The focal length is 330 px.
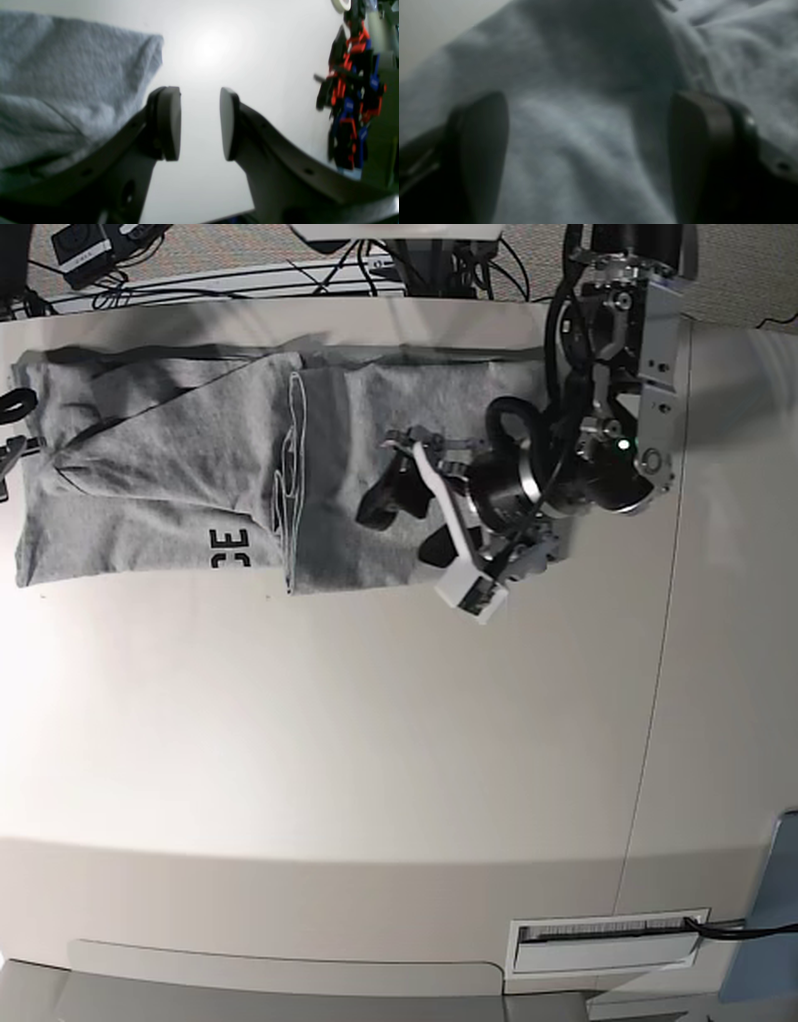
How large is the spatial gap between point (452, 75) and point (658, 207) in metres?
0.136

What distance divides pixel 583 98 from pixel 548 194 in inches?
2.30

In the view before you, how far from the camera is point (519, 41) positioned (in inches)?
7.23

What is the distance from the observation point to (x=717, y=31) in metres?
0.253

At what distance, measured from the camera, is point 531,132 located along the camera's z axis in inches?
7.28

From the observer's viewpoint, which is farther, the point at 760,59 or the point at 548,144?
the point at 760,59

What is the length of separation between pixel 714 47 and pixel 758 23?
1.97 inches

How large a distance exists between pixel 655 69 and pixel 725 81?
0.236 feet

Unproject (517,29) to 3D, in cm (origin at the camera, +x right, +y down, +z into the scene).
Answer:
(-4.4, -4.4, 18.3)

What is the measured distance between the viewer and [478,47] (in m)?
0.178

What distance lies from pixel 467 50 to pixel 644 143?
0.112 meters

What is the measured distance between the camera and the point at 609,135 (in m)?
0.196

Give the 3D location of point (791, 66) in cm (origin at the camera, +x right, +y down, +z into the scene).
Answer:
(15.5, -3.6, 26.9)

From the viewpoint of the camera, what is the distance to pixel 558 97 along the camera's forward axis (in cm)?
19.1

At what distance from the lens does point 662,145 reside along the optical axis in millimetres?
204

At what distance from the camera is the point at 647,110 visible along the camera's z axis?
204 mm

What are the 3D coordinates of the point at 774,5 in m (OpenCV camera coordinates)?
(0.142, -0.086, 0.273)

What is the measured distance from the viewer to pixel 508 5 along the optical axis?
0.181 m

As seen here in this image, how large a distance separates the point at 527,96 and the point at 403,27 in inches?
3.18
